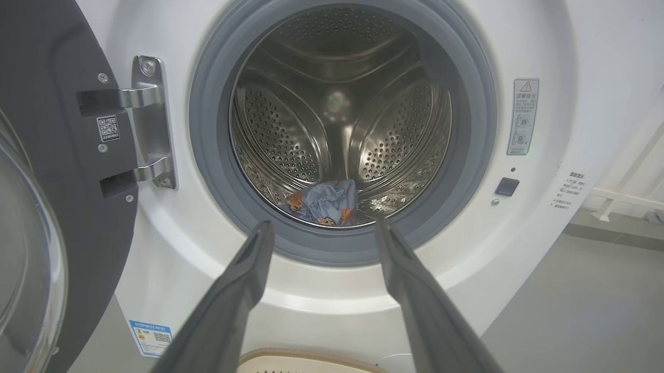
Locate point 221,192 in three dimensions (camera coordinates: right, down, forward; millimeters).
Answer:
(-130, 17, 304)

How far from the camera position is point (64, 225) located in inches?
7.39

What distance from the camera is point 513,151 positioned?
0.28 meters

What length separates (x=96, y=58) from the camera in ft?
0.61

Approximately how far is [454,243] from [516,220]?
81 millimetres

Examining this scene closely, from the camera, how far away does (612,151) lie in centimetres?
26.4

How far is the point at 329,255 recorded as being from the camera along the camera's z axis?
353 mm

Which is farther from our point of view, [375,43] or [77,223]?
[375,43]

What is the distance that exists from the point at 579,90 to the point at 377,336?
411 mm

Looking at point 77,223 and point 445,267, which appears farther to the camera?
point 445,267

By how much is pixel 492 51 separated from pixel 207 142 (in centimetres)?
30.1

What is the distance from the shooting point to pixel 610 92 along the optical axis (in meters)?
0.24

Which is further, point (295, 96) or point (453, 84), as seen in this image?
point (295, 96)

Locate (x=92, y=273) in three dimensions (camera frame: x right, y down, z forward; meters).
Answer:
(-0.217, 0.086, 0.223)

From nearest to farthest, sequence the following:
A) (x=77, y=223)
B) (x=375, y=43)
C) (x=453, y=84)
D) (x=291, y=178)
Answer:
(x=77, y=223)
(x=453, y=84)
(x=375, y=43)
(x=291, y=178)

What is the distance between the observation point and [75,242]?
0.658 feet

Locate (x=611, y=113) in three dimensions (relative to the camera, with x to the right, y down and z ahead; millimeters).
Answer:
(288, -67, 245)

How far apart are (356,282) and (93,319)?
30.5 cm

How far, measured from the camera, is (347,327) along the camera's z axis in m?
0.39

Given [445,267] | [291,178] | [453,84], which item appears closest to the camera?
[453,84]

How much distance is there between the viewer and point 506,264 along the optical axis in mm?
335

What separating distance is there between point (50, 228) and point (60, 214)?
0.269 feet

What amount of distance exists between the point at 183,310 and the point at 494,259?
17.52 inches
